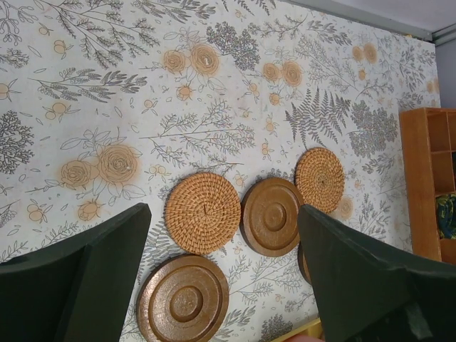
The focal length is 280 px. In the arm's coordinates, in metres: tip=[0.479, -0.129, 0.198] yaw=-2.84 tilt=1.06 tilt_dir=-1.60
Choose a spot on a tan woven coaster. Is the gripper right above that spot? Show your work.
Tan woven coaster: at (203, 206)
Where the gripper would land: (142, 205)
Error right in the image ≈ 0.071 m
Error up in the image ≈ 0.000 m
Image right, in the arm's axes = (cos(yaw), sin(yaw)) = (cos(-2.84), sin(-2.84)) = (-0.955, -0.297)
Image up, in the arm's axes = (-sin(yaw), cos(yaw)) = (0.297, -0.955)
Move = error right · image right + error up · image up = 0.071 · (-0.955, -0.297) + 0.000 · (0.297, -0.955) = (-0.068, -0.021) m
Target = tip + move = (0.479, -0.129) + (-0.068, -0.021) = (0.411, -0.150) m
Length of the move = √((-0.068)² + (-0.021)²) = 0.071 m
Lined up (within 0.02 m)? 0.071 ≥ 0.02, so no
